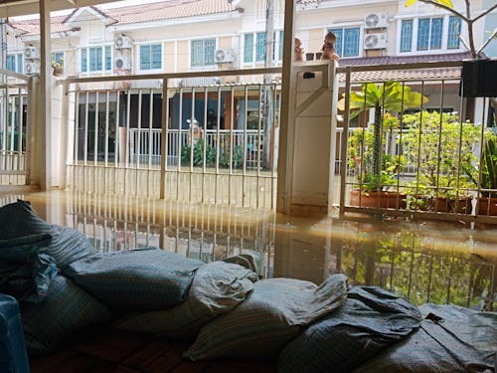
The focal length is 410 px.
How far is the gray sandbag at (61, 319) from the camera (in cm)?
126.6
